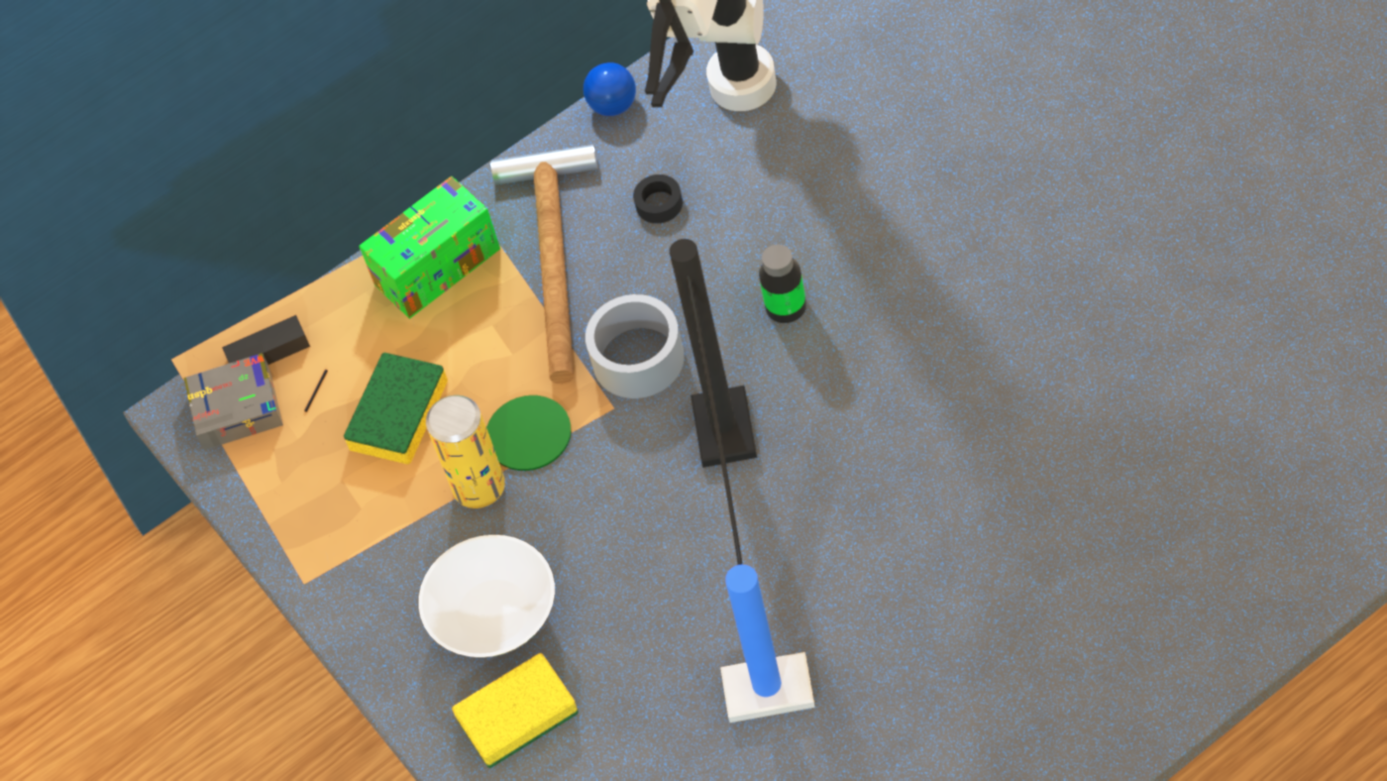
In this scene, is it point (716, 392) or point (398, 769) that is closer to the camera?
point (716, 392)

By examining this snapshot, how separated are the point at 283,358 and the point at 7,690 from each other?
35.41 inches

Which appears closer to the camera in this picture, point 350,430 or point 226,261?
point 350,430

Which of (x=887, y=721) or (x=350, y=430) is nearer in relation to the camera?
(x=887, y=721)

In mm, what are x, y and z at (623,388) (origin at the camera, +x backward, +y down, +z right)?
(-2813, -2, -70)

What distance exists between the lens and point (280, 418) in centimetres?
285.7

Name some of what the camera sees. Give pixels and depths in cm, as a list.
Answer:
- can [466, 451]: 268.8 cm
- bottle [782, 284]: 279.8 cm

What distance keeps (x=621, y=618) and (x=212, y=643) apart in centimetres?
103.4

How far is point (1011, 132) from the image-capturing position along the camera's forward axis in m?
2.94

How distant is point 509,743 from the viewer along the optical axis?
2.61 meters

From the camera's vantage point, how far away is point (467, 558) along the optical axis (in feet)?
8.94

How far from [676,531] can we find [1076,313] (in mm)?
459

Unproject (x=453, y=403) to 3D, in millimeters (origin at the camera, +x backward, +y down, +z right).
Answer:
(-2689, 13, -229)

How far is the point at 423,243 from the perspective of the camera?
2874mm

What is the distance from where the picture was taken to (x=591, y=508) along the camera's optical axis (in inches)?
108.79

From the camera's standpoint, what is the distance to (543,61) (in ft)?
11.66

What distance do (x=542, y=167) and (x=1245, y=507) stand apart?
82.2 cm

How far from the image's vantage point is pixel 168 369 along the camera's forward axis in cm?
348.1
